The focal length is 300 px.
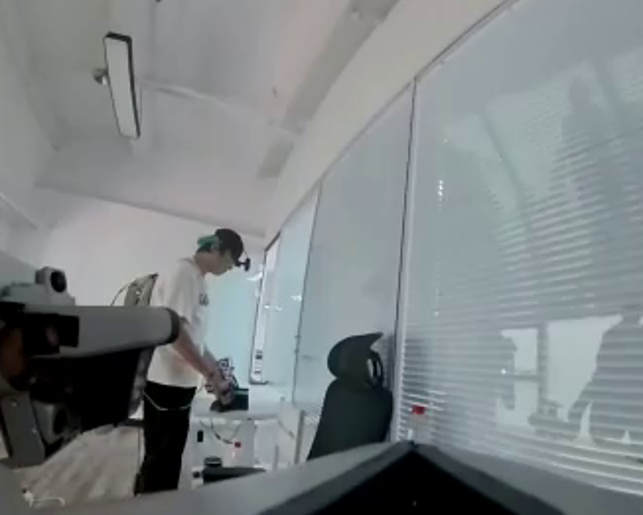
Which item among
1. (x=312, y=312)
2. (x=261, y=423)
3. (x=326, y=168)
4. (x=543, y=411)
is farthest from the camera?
(x=326, y=168)

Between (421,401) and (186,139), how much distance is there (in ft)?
12.820

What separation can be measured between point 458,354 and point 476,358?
0.064 metres

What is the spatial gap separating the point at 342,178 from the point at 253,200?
8.363ft

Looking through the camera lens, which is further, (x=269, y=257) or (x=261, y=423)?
(x=269, y=257)

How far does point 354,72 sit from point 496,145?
1914 millimetres

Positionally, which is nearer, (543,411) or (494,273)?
(543,411)

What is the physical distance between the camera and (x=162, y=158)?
3778mm

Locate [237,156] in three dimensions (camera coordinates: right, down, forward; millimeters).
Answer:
(-1083, -1264, 3903)

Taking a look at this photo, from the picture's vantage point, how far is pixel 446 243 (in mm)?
861

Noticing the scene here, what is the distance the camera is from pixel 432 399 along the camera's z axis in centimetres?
75.6

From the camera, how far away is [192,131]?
3502 millimetres

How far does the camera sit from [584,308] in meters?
0.419

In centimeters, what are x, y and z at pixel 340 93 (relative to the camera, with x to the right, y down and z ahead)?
(9.6, -137.0, 243.6)

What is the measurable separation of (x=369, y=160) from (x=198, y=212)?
9.692ft

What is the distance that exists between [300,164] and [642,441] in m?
3.125

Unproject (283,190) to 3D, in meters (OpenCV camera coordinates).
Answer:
(-0.453, -0.771, 3.590)

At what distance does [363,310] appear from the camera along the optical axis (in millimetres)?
1238

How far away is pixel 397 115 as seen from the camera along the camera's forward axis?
140.3 cm

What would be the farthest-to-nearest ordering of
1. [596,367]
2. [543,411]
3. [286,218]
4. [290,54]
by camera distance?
1. [286,218]
2. [290,54]
3. [543,411]
4. [596,367]

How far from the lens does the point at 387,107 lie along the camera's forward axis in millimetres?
1531

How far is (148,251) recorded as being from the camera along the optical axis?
11.775 feet

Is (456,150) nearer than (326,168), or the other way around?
(456,150)
